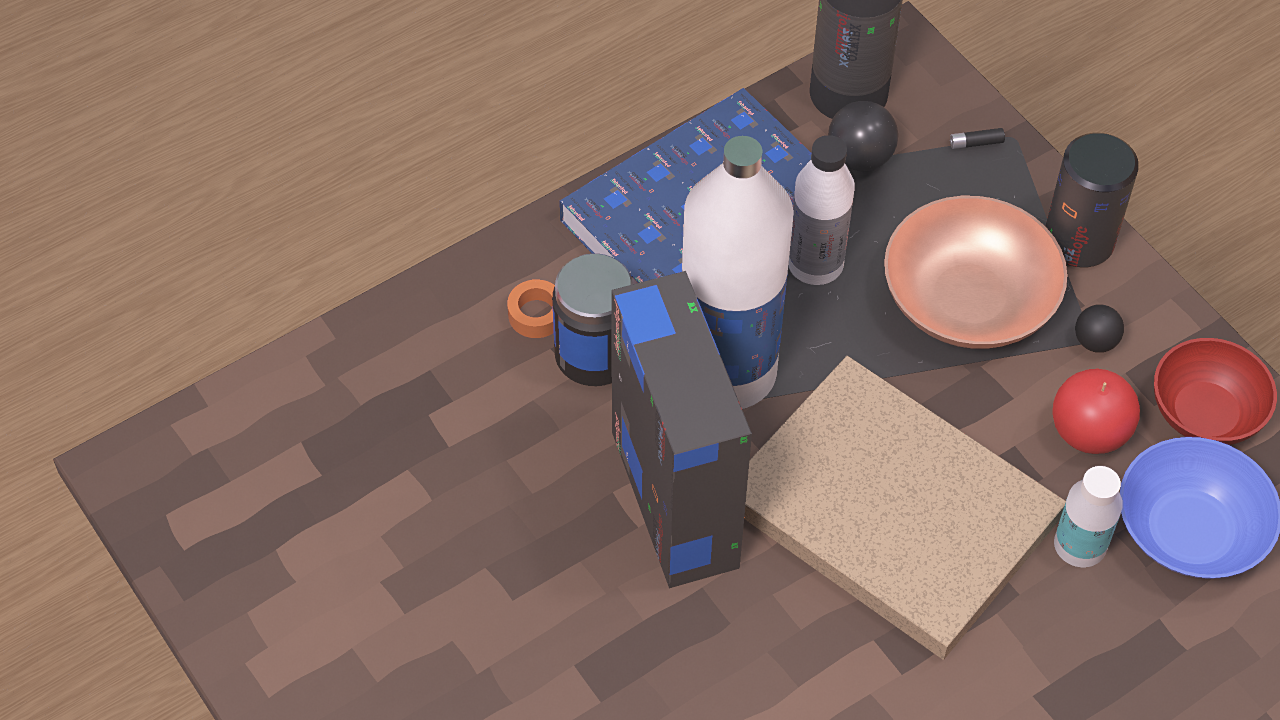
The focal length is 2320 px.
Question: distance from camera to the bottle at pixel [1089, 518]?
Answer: Estimated at 1.89 m.

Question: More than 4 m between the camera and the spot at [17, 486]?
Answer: no

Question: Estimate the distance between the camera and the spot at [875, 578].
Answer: 1.92 m or so.

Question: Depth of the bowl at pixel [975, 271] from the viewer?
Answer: Close to 2.11 m.

